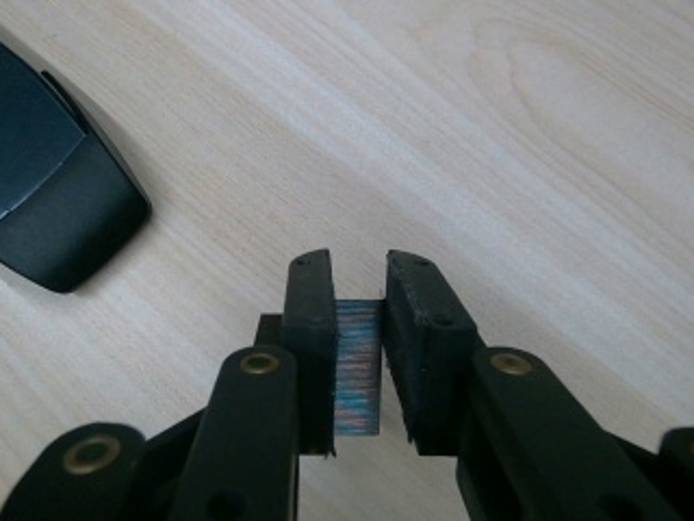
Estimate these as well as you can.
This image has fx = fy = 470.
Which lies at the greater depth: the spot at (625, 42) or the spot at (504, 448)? the spot at (625, 42)
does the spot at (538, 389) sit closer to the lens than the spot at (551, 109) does yes
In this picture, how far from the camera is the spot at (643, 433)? 0.138m
